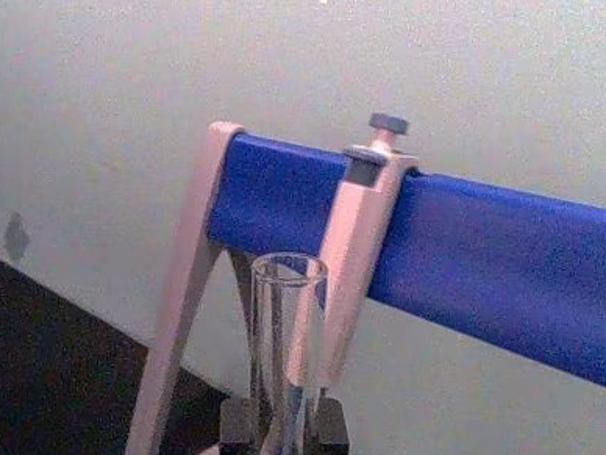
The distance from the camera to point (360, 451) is 49.6 cm.
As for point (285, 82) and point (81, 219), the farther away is point (81, 219).
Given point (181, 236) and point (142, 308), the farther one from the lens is point (142, 308).
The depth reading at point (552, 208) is 27.0 cm.
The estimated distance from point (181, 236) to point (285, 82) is 16.5 cm.
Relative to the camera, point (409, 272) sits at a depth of 30.3 cm.
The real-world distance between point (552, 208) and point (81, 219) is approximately 56.8 cm.
